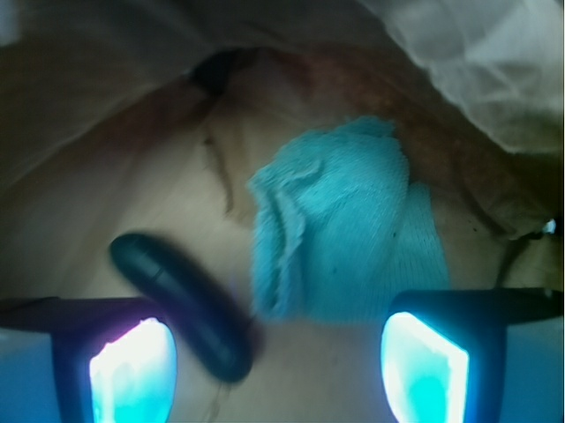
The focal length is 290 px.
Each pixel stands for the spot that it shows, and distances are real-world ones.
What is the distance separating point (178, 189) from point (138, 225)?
2.4 centimetres

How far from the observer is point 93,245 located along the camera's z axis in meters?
0.123

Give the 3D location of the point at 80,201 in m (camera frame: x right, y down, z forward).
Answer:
(-0.079, -0.006, 0.119)

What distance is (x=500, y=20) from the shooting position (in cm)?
3.9

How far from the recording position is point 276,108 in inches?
5.06

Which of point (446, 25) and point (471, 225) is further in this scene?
point (471, 225)

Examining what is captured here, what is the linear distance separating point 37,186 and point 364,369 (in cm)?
15.2

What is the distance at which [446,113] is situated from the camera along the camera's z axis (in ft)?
0.354

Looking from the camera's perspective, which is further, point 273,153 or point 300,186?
point 273,153

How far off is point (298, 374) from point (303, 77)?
12.7cm

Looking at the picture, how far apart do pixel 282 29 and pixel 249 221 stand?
69mm

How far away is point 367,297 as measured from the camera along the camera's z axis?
0.103 m

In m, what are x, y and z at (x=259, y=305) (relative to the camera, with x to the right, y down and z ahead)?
(-0.003, 0.027, 0.088)

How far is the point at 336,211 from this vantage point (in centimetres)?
11.2

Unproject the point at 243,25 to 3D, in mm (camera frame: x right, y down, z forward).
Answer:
(-7, -51, 75)

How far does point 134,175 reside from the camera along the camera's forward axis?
4.99 inches

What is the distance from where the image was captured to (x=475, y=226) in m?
0.126

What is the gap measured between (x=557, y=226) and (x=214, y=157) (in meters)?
0.135

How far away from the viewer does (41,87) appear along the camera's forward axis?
69mm

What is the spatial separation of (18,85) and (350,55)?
4.26 inches
